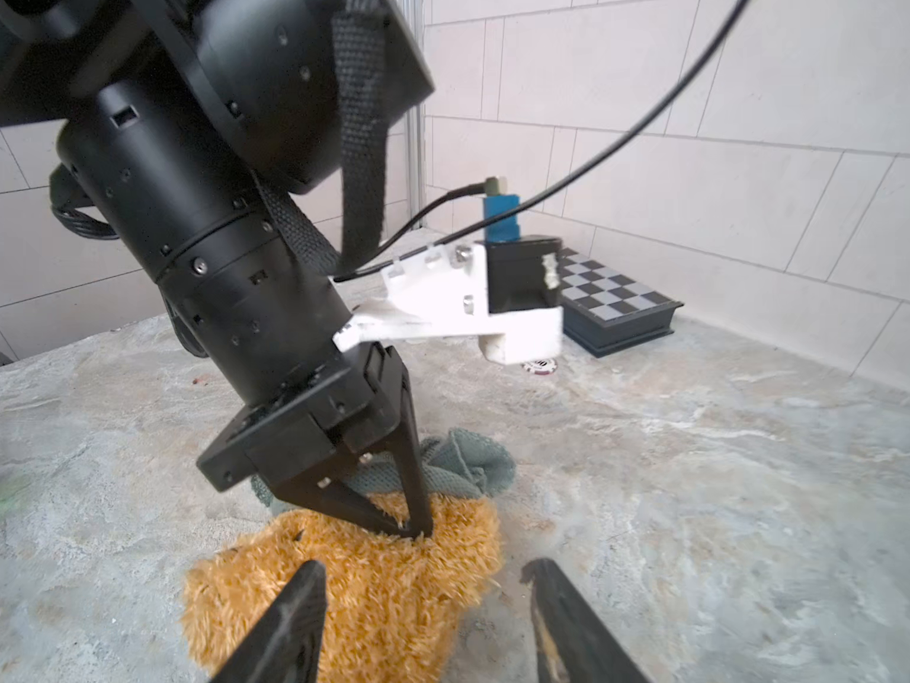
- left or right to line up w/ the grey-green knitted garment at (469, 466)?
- Right
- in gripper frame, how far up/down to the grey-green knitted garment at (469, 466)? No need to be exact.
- 7 centimetres down
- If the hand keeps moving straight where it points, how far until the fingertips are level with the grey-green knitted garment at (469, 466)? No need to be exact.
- Approx. 12 centimetres
